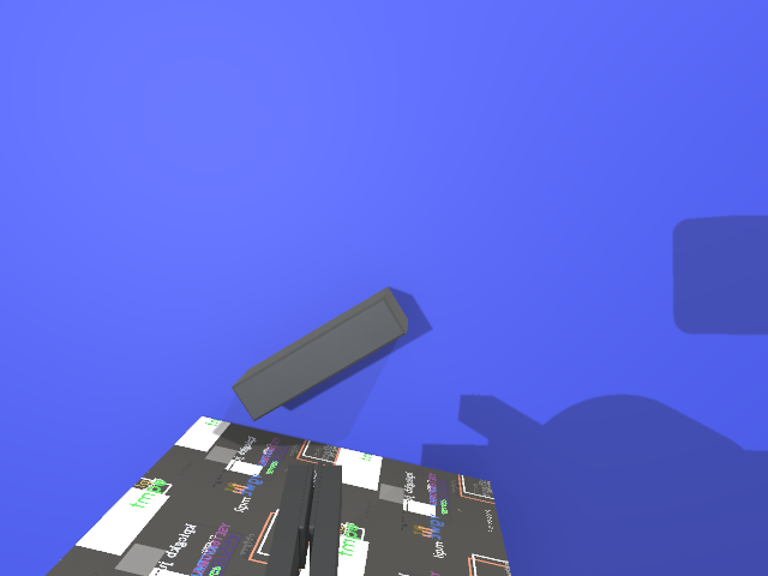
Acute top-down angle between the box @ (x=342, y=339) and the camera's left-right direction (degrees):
31°
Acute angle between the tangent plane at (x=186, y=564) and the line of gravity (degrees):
0°
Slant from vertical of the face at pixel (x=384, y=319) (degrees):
90°
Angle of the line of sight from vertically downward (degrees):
10°
